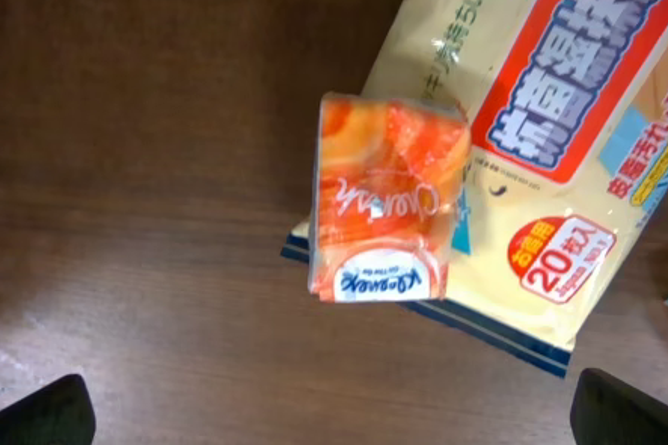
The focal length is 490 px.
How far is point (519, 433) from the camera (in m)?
0.245
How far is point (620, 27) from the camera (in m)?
0.166
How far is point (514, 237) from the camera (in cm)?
20.0
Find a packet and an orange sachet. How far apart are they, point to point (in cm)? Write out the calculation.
Packet: pixel (594, 52), depth ≈ 17.0 cm
Orange sachet: pixel (392, 142), depth ≈ 16.9 cm
Offset across the image ≈ 7.8 cm
Depth offset = 17.0 - 16.9 = 0.1 cm
Straight-line distance = sqrt(offset across the image^2 + depth offset^2) = sqrt(7.8^2 + 0.1^2) = 7.8 cm
